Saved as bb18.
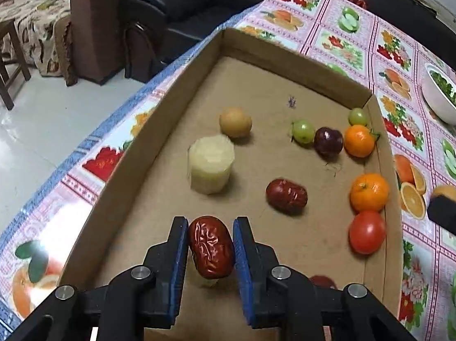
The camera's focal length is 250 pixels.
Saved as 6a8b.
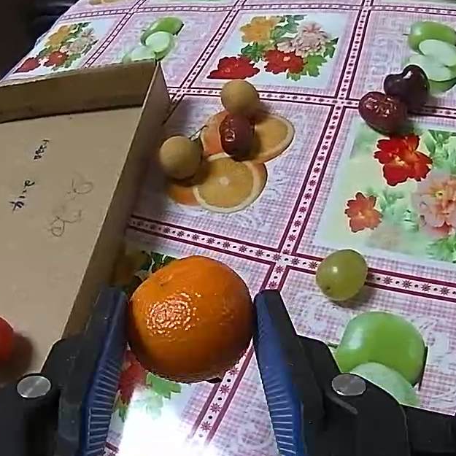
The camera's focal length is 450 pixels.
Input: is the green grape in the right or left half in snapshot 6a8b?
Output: Right.
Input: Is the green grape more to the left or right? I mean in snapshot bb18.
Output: Right.
